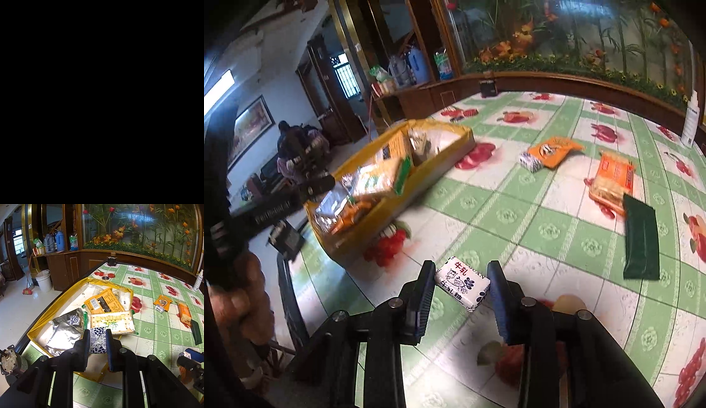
What distance is the orange snack bag near (554, 150) from the camera at in mm? Number only.
=> 253
Checking: how far is the small white packet near (531, 162) from my camera right now in mm? Number only.
=> 246
Give me the range from the camera to the green checked tablecloth near (543, 229). Use mm. Number only.
=> 189
What's the depth to the orange cracker pack near (612, 178) in mm? Number only.
=> 182
I'd like the distance from the camera to the surface at (424, 85). Use mm. Number only.
=> 1298
Measure how far the green checked tablecloth near (543, 229) and the orange cracker pack near (612, 178) are from each other. Use mm. Number only.
=> 119
From this vantage point, how far off is the surface at (489, 157) in mm? Number only.
=> 299
